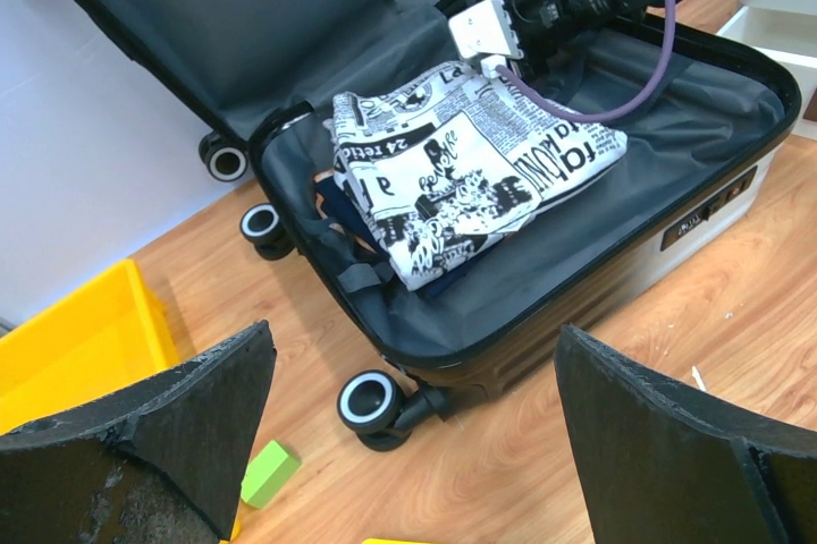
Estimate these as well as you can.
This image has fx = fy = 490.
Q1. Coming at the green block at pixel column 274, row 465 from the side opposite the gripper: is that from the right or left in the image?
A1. left

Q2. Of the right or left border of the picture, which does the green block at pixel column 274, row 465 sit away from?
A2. right

